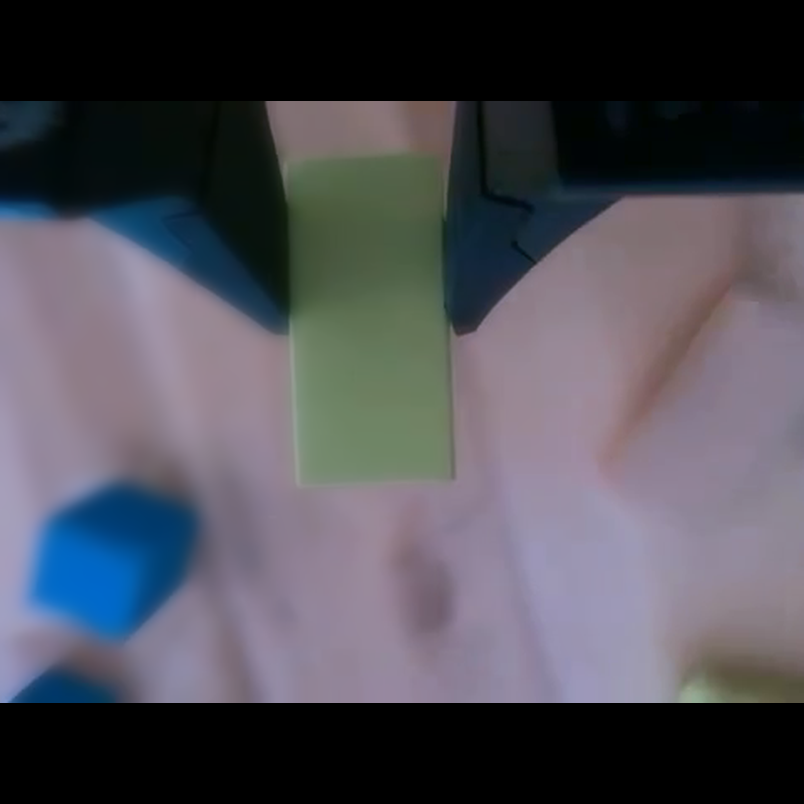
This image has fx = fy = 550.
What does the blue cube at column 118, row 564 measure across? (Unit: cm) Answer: 4.1 centimetres
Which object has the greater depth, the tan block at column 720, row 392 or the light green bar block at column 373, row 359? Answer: the tan block
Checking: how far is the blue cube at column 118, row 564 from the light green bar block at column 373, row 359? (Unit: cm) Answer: 10.2 centimetres
